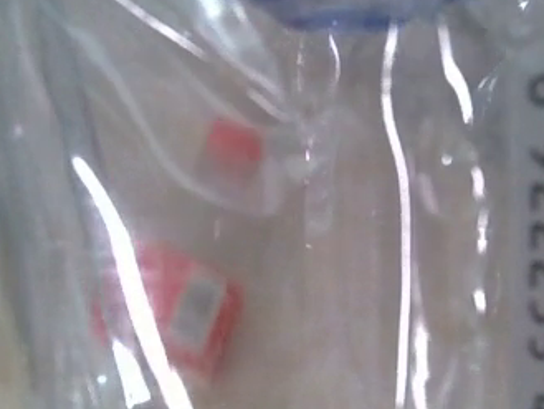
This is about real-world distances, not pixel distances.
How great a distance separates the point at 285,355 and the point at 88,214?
0.12 m

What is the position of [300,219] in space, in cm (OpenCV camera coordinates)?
(1.5, 0.8, 33.3)

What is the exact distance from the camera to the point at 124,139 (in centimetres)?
34.9

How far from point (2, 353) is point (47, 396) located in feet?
0.10

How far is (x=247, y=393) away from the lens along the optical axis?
1.038ft

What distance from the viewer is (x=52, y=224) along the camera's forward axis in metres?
0.35

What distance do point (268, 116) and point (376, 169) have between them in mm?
61

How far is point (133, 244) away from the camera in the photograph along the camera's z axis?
33.5 centimetres

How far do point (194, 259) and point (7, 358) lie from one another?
0.10 m

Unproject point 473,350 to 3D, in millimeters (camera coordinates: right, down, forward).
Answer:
(98, 71, 304)

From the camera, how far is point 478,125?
0.33 m

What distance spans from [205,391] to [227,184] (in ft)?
0.34

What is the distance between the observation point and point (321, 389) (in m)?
0.31

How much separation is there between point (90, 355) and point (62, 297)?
33mm

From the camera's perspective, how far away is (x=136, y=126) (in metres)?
0.35

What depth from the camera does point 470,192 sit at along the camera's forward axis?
322 millimetres

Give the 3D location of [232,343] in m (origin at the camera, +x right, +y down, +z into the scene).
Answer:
(-0.019, 0.069, 0.325)

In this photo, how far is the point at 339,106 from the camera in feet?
1.10
